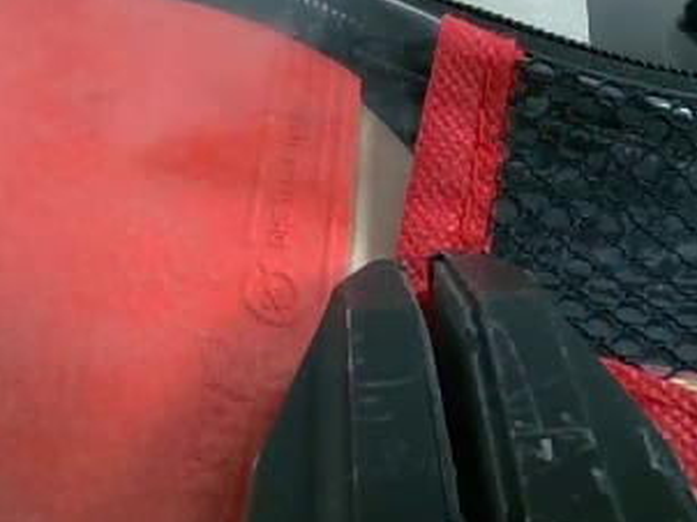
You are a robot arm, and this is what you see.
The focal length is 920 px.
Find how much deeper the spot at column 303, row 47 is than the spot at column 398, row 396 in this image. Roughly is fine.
2 in.
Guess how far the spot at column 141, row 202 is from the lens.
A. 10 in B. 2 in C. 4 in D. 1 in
C
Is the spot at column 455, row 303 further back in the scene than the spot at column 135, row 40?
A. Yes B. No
B
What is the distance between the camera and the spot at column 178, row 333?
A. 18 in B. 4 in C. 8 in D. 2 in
B
